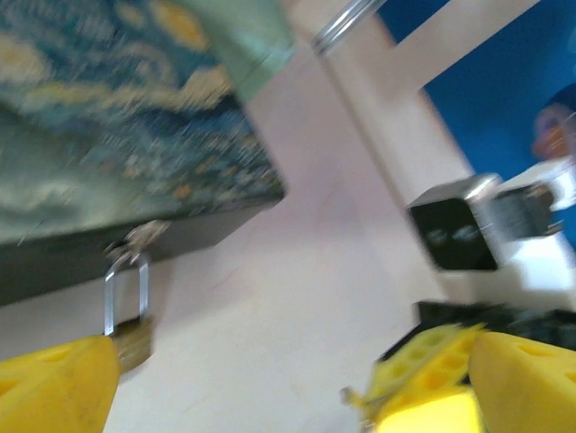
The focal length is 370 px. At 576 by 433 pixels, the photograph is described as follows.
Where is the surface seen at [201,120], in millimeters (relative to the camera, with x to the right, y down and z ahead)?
(-56, -63, 238)

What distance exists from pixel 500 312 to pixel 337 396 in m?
0.205

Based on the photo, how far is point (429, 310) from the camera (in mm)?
204

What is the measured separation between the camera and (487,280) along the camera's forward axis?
0.620ft

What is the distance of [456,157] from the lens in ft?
2.289

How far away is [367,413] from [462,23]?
762 mm

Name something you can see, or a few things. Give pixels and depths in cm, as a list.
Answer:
- padlock (131, 320): 20.9 cm
- starry-night painted box (101, 115): 18.2 cm

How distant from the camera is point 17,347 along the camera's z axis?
18.3cm

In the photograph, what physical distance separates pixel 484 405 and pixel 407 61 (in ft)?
2.555

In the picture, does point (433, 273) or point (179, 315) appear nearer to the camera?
point (179, 315)

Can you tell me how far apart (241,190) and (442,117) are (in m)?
0.606

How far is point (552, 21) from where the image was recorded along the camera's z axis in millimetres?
604

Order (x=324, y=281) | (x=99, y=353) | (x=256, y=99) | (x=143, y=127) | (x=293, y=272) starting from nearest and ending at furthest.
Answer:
1. (x=99, y=353)
2. (x=143, y=127)
3. (x=293, y=272)
4. (x=324, y=281)
5. (x=256, y=99)

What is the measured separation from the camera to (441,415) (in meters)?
0.126

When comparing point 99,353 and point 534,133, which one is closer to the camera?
point 99,353

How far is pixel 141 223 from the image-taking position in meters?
0.172

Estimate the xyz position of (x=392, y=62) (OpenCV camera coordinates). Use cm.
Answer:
(21.9, -32.3, 76.6)

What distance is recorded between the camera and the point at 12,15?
0.566 feet
